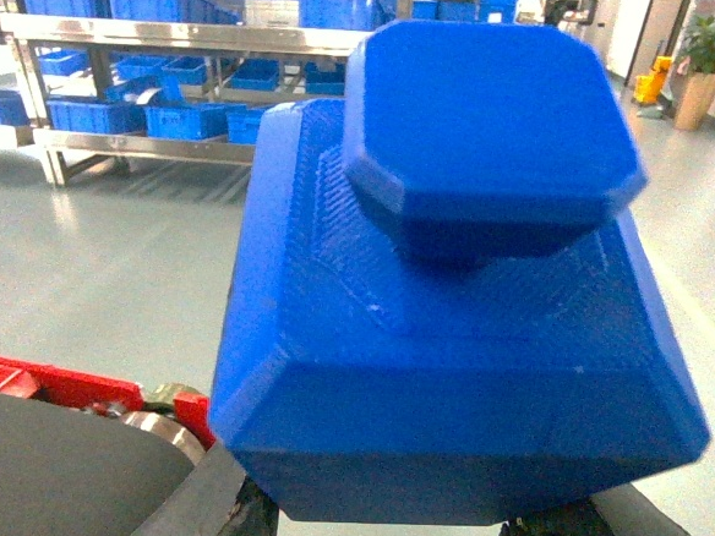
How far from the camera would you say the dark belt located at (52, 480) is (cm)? around 33.0cm
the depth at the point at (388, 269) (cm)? around 6.1cm
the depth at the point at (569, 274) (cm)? around 6.3cm
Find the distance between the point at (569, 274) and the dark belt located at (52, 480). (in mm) around 384mm
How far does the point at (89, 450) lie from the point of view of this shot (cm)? around 35.3cm
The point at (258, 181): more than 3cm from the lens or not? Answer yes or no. yes
